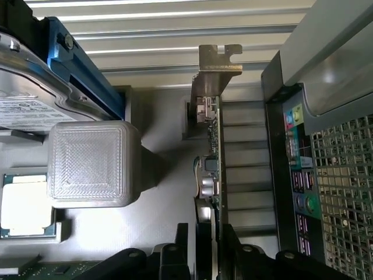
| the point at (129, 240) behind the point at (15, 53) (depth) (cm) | 12.3 |
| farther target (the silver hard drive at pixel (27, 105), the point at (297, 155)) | point at (297, 155) |
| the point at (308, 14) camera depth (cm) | 13.4 |
